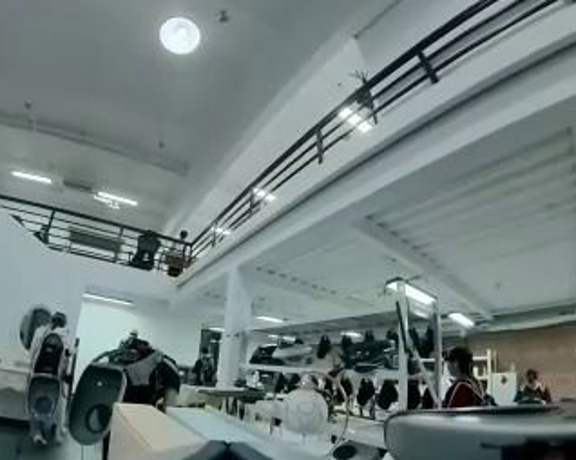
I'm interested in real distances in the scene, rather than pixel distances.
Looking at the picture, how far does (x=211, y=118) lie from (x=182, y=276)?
332.1cm

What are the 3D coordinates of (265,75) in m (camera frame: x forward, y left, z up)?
(4.540, 0.283, 2.610)

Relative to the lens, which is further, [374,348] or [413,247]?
[413,247]

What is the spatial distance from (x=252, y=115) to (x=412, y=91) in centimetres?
337.7

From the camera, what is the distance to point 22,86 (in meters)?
3.963

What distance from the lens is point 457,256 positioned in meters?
3.353

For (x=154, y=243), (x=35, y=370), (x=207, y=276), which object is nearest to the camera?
(x=35, y=370)

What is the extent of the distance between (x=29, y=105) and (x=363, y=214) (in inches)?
274.19

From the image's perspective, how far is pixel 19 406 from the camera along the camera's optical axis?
1660 millimetres

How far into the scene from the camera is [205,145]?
6.290m

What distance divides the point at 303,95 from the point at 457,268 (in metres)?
3.415

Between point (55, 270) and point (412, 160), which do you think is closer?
point (412, 160)

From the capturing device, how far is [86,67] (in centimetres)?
412.5

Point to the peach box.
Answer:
[154, 430]

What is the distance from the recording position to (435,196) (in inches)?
96.77

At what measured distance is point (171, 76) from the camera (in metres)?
4.677

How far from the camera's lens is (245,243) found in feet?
10.909

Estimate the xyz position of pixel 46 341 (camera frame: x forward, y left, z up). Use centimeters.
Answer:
(183.7, 233.6, -97.3)
